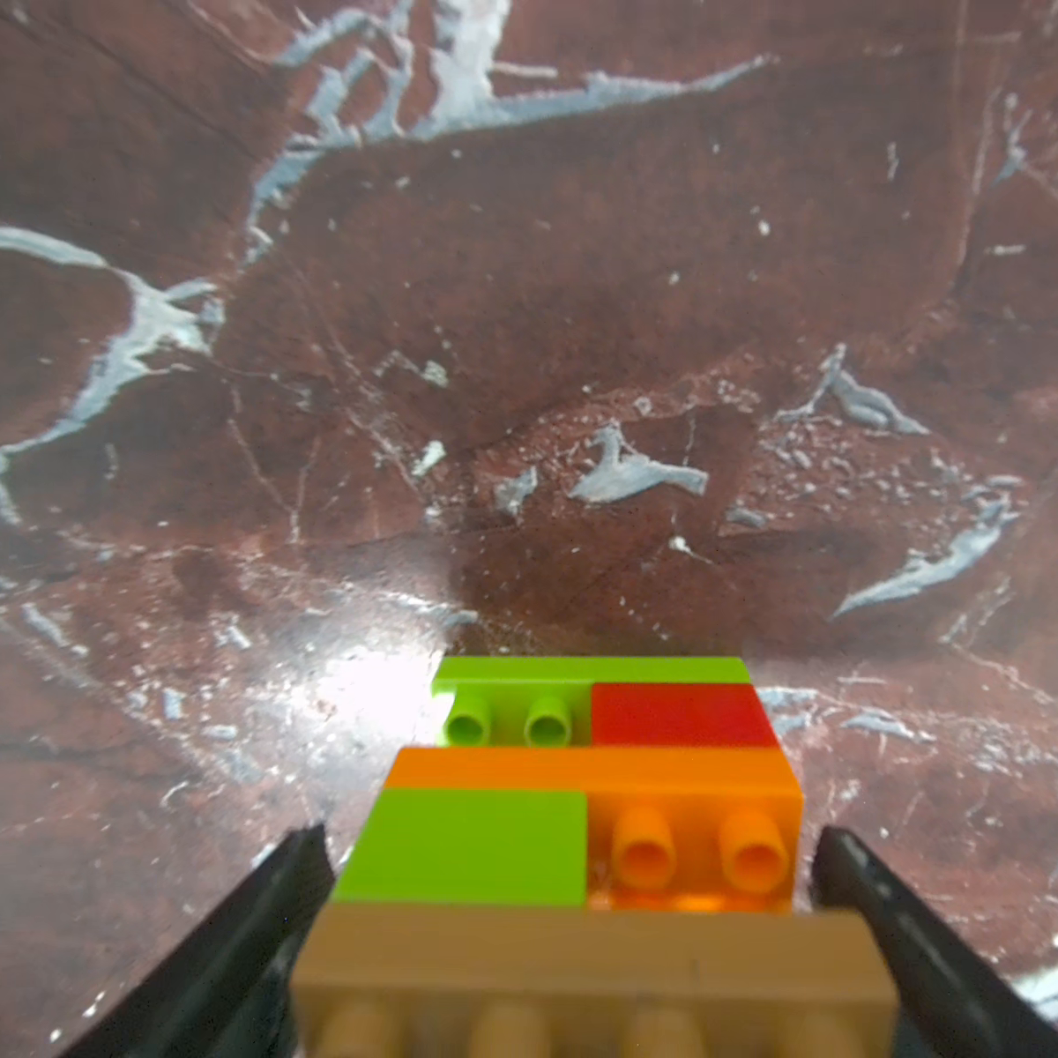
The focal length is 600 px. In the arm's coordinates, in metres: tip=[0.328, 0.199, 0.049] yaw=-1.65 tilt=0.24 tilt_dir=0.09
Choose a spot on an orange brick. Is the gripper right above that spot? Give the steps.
Orange brick: pixel (695, 817)
Going straight down, the gripper lands at: (569, 859)
Offset right in the picture ~ 0.019 m
Offset up in the picture ~ 0.010 m
Picture right, in the arm's axes = (cos(yaw), sin(yaw)) = (cos(-1.65), sin(-1.65)) = (-0.079, -0.997)
Picture up, in the arm's axes = (-sin(yaw), cos(yaw)) = (0.997, -0.079)
Move = offset right * picture right + offset up * picture up = 0.019 * (-0.079, -0.997) + 0.010 * (0.997, -0.079) = (0.008, -0.020) m
Goal = tip + move = (0.328, 0.199) + (0.008, -0.020) = (0.336, 0.179) m
Length of the move = sqrt(0.008**2 + (-0.020)**2) = 0.022 m
Lined up (within 0.02 m)? 0.022 >= 0.02, so no
